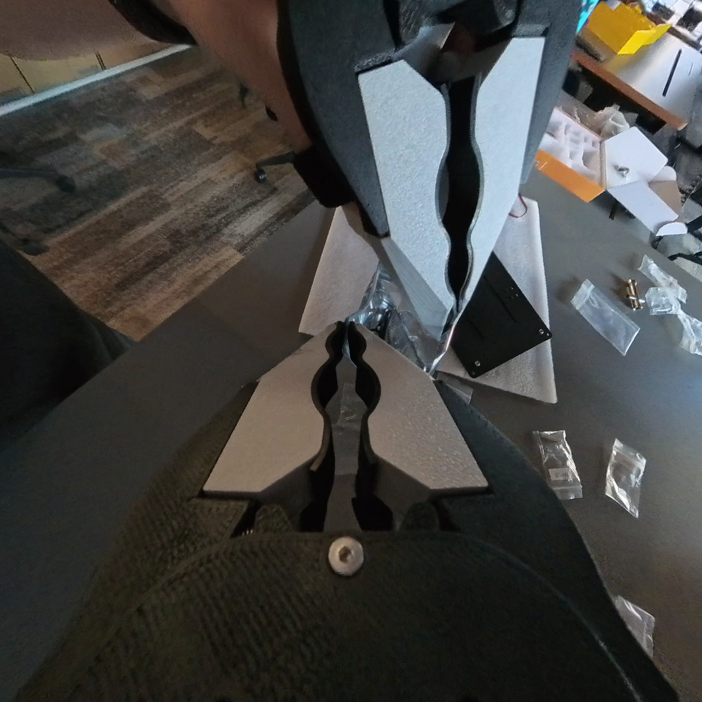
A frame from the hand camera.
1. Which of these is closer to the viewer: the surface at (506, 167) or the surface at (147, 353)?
The surface at (506, 167) is closer.
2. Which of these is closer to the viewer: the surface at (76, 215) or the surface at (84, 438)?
The surface at (84, 438) is closer.
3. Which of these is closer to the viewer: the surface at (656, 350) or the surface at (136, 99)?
The surface at (656, 350) is closer.
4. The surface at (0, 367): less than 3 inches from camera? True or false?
false
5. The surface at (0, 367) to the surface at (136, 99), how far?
I'd say 95.7 inches.
